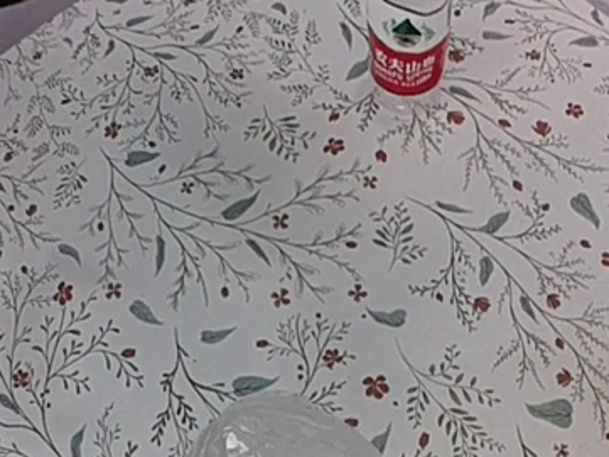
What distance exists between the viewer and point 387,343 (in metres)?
0.38

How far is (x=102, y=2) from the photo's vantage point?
617 mm

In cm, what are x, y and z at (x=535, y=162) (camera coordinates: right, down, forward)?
(18.5, -5.5, 43.6)

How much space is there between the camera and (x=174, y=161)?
48.1 centimetres

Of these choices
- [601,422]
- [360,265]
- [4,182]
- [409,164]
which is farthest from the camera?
[4,182]

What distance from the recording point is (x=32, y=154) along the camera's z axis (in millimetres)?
513

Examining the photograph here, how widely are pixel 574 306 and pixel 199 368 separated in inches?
10.59

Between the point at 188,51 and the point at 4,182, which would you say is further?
the point at 188,51

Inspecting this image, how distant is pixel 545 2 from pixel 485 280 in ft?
1.06

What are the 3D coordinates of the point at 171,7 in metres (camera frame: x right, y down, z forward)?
(-0.143, -0.243, 0.588)

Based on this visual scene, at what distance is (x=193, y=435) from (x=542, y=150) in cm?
34.6

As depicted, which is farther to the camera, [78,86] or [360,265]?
[78,86]

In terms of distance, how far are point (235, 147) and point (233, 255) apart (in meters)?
0.10

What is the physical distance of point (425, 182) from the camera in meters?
0.44

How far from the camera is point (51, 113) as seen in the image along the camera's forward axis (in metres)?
0.54

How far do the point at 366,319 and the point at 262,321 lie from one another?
0.241 feet

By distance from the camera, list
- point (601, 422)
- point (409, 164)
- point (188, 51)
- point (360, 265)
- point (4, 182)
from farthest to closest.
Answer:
point (188, 51), point (4, 182), point (409, 164), point (360, 265), point (601, 422)

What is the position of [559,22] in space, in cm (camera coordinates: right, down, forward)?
(25.2, -20.6, 50.9)

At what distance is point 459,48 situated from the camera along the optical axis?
50.5 centimetres

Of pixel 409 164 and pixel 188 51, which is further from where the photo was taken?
pixel 188 51

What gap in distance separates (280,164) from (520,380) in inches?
9.74

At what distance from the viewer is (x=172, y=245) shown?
441 mm

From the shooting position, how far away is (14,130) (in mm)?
533
